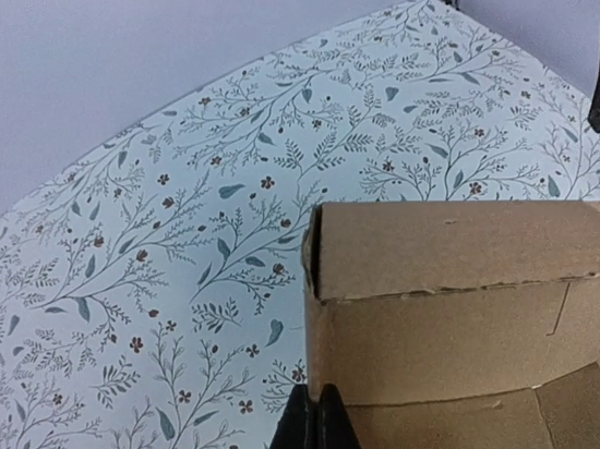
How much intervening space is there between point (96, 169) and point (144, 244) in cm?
17.4

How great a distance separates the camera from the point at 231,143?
0.473m

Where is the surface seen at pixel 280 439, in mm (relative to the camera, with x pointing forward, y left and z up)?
(69, 4, -45)

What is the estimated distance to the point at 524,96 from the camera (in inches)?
17.95

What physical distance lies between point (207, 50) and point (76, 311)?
404 mm

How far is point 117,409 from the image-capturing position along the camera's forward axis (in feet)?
1.060

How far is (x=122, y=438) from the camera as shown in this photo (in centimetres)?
30.7

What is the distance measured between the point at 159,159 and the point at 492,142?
439 millimetres

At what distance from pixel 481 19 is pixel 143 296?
0.775m

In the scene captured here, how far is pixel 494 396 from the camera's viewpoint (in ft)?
0.493

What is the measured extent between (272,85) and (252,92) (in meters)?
0.030

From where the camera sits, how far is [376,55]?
529 mm

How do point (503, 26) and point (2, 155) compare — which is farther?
point (503, 26)

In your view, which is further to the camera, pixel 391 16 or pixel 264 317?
pixel 391 16

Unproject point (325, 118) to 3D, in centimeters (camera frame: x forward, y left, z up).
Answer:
(47.4, -3.3, 13.9)

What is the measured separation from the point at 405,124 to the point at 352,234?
391mm

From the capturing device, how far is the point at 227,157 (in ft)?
1.518

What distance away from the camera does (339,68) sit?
1.717 feet

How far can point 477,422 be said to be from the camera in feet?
0.461

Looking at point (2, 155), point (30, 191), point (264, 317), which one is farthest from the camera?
point (30, 191)

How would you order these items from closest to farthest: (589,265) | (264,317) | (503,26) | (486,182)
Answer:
(589,265), (264,317), (486,182), (503,26)

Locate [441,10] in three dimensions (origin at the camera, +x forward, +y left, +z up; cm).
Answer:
(58.5, -26.4, 40.2)
